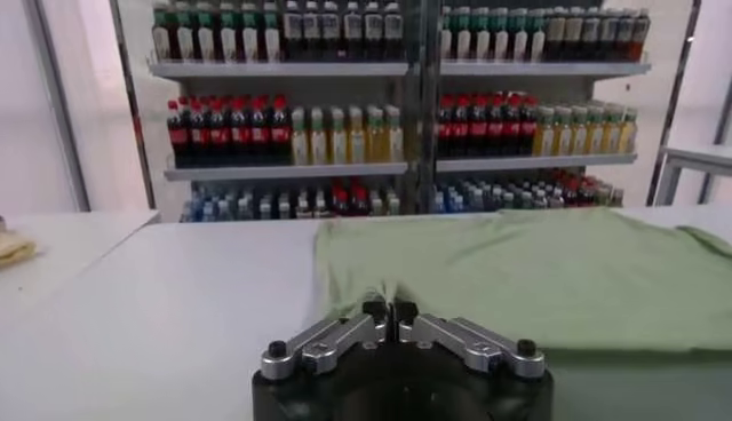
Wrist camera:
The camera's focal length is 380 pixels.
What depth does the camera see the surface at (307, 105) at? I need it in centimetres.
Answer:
165.8 centimetres
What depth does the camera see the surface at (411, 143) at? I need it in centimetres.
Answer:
139.5 centimetres
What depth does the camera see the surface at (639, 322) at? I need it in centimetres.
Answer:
36.1 centimetres
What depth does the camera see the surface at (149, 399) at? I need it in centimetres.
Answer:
27.7 centimetres
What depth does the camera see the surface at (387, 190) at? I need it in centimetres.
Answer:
161.2 centimetres
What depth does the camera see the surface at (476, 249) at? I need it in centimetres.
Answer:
52.6 centimetres
